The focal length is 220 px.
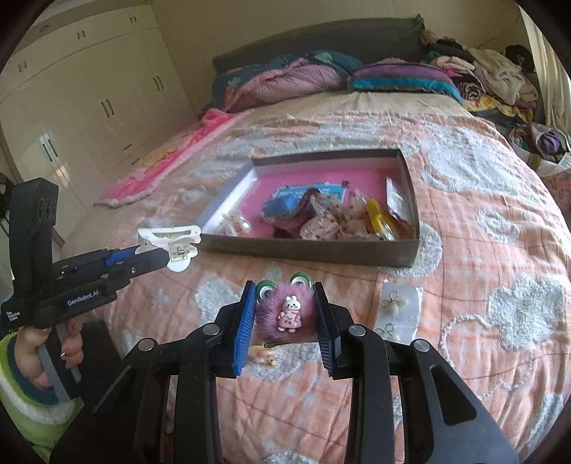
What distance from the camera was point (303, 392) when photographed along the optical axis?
6.09 inches

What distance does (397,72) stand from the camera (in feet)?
2.54

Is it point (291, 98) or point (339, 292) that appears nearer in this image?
point (339, 292)

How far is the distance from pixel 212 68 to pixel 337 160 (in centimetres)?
261.7

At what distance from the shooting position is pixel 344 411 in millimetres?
131

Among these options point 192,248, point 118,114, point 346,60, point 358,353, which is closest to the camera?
point 358,353

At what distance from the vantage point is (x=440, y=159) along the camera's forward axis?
1.090 feet

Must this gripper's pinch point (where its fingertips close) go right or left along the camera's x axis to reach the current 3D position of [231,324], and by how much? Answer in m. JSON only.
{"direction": "left", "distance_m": 0.022}

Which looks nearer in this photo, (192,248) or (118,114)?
(192,248)

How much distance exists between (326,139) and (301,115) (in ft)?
1.23

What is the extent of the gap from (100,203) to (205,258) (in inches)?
41.94

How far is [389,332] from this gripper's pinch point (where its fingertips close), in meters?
0.10

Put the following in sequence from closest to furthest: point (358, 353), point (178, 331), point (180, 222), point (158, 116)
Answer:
point (358, 353) → point (178, 331) → point (180, 222) → point (158, 116)

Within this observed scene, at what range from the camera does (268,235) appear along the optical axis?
30.2cm

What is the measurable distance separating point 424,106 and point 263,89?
95.0 cm

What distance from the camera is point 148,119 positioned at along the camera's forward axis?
1962 millimetres

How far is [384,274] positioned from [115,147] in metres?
2.58

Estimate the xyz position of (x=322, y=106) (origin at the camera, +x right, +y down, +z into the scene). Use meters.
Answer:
(0.166, -0.551, 0.829)

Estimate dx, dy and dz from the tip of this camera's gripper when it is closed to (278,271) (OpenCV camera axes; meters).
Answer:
(-0.008, 0.008, 0.128)

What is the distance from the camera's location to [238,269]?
276 mm

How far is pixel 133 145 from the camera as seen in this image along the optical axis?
6.150ft

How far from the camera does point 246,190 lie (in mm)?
423

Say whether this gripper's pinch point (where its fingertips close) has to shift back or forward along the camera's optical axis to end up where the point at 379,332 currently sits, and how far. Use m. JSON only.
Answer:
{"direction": "forward", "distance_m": 0.034}

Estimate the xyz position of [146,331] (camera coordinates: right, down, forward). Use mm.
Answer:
(-195, 139, 244)

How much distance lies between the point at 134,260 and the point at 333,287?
0.20 meters

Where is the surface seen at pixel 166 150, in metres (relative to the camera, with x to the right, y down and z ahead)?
(-0.665, -0.469, 1.046)

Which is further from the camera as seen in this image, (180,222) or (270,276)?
(180,222)
